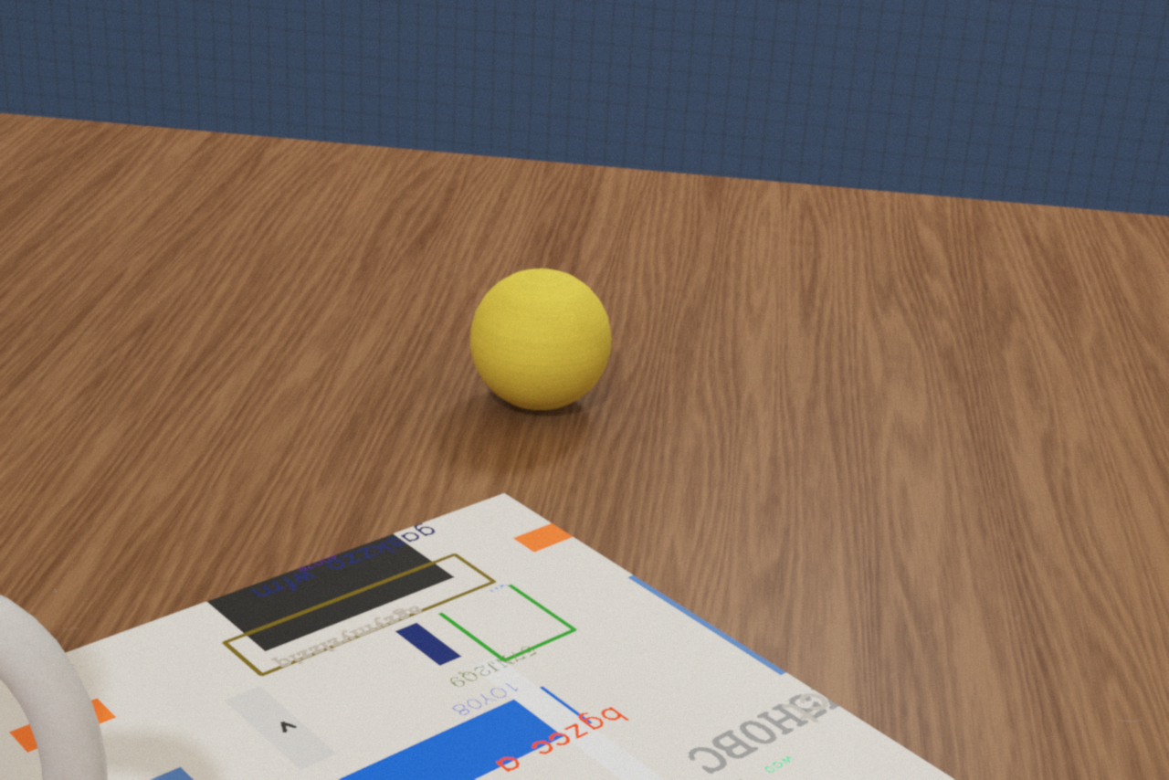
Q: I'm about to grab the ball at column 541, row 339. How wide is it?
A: 4.2 cm
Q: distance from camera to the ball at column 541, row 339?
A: 51.6 cm
